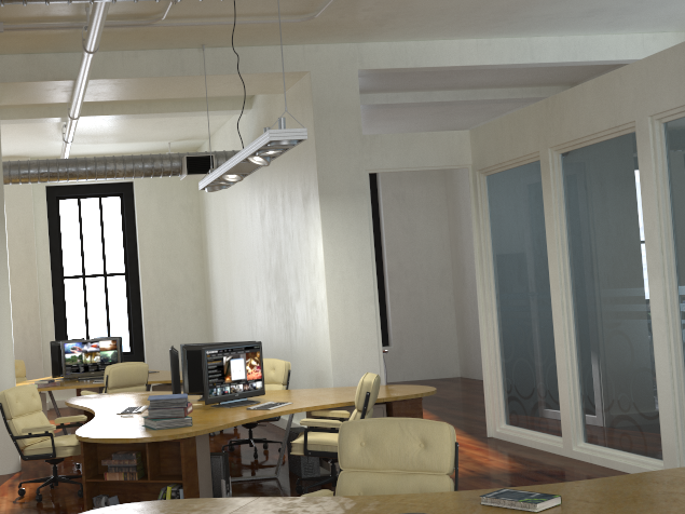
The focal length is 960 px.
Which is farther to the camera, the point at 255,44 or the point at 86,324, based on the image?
the point at 86,324

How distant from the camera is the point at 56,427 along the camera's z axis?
8.85 meters

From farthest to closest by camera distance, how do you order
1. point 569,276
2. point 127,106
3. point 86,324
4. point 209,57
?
point 86,324, point 127,106, point 209,57, point 569,276

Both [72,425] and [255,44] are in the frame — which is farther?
[255,44]

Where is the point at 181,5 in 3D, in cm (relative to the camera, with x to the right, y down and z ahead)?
(-147, -232, 877)

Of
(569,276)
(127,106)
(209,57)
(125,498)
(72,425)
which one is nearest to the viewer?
(125,498)

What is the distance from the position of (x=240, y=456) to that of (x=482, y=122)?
8870mm

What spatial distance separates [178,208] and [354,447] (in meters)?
12.4

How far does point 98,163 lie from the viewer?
12.6m

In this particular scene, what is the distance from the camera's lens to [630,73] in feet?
28.1

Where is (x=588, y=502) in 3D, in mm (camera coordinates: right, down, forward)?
(1017, 1045, 4365)

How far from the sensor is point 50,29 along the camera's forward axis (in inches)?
346

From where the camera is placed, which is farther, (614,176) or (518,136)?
(518,136)

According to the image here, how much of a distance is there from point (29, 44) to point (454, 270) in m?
10.8

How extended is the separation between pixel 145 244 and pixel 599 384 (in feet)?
31.3

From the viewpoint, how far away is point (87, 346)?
12569 mm

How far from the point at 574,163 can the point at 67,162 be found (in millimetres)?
6473

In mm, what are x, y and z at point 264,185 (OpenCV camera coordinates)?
(-1029, -952, 12775)

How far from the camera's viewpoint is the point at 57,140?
14832 mm

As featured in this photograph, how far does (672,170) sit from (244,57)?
4458mm

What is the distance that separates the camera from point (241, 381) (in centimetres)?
878

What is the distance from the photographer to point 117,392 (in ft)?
34.5

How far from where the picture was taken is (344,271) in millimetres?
10679
